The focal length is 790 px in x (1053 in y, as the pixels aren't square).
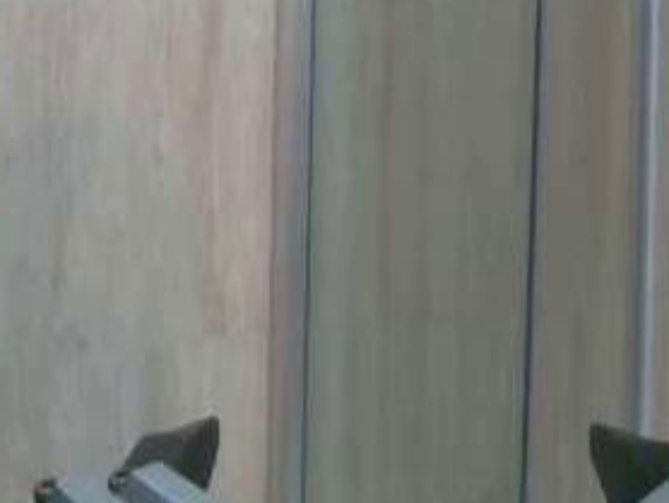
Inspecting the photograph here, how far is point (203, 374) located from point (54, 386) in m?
0.162

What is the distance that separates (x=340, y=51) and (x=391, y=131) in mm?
125

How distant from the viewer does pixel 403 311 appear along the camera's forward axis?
0.776m

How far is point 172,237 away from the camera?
2.861 feet

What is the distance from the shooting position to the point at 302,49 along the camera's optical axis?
90.1 cm

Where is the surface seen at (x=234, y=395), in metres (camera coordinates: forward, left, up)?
(0.925, 0.117, -0.124)

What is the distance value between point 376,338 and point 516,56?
0.918 feet

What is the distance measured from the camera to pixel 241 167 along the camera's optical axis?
0.908 metres

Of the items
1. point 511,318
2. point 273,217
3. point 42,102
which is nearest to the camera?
point 511,318

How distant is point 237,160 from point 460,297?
0.321 meters

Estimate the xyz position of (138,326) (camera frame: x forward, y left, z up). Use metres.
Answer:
(0.861, 0.213, -0.059)

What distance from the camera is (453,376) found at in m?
0.716

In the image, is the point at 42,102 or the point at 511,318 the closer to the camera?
the point at 511,318

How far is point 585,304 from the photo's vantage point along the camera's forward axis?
0.607 meters

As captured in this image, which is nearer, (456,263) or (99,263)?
(456,263)

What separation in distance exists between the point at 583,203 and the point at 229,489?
506mm

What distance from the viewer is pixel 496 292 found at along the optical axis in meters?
0.664

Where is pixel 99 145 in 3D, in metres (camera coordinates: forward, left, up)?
(0.823, 0.246, 0.085)

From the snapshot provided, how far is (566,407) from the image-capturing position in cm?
62.0

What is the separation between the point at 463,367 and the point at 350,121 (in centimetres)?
26.0

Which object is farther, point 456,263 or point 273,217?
point 273,217

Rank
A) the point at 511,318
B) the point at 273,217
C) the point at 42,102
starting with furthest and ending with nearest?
1. the point at 273,217
2. the point at 42,102
3. the point at 511,318

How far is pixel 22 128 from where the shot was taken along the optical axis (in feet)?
2.565
